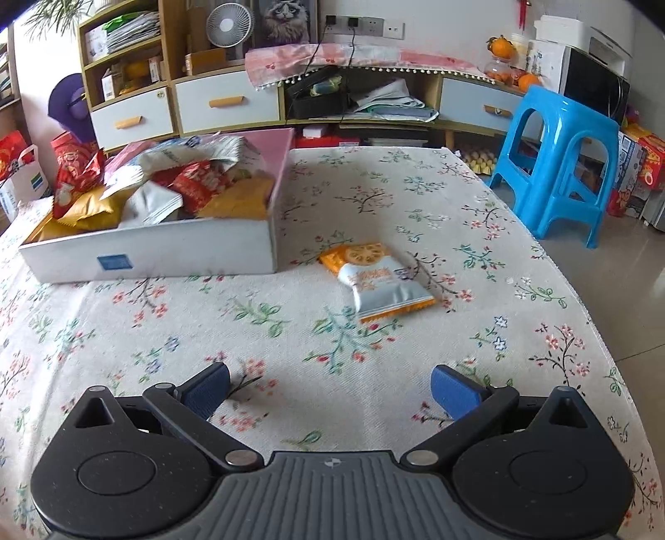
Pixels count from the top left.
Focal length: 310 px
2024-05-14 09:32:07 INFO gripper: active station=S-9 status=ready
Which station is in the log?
Station S-9
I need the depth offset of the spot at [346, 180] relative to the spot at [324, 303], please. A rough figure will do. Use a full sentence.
Relative to the spot at [324, 303], the spot at [346, 180] is further back by 0.12 meters.
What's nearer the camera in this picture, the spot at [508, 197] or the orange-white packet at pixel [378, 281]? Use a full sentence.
When the spot at [508, 197] and the orange-white packet at pixel [378, 281] are compared by distance to the camera, the closer is the orange-white packet at pixel [378, 281].
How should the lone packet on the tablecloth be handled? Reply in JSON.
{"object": "orange and white packet", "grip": "gentle", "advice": "Pinch it lightly and avoid crushing the contents."}
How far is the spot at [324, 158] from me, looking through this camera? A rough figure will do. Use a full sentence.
The spot at [324, 158] sits 0.35 meters from the camera.
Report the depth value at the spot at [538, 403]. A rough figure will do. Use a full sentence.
Seen from the camera, the spot at [538, 403] lies at a depth of 0.08 meters.
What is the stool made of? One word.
Plastic
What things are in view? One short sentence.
A table with a floral cloth holds a box of snack packets and a single packet, with a stool, a fan, drawers and shelves behind.
